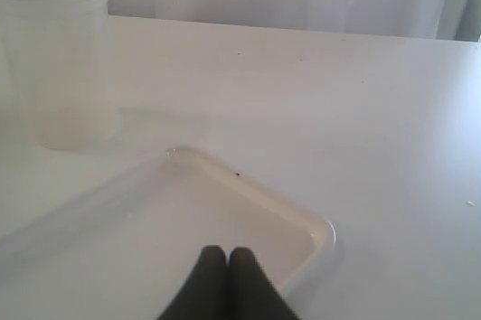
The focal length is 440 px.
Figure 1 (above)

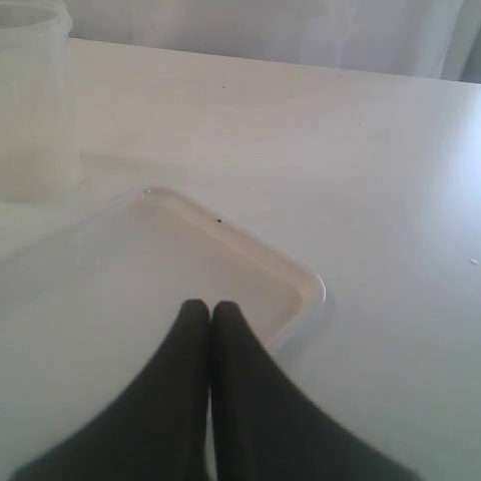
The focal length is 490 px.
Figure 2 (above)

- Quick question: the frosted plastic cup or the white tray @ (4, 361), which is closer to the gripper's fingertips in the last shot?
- The white tray
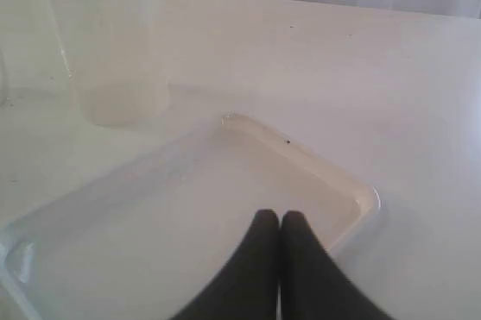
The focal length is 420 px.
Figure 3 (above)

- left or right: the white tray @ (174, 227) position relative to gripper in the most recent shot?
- Left
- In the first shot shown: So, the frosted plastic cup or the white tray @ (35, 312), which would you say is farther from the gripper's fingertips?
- The frosted plastic cup
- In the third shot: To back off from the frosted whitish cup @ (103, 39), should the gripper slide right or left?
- Right
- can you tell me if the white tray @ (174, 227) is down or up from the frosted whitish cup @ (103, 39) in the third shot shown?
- Down
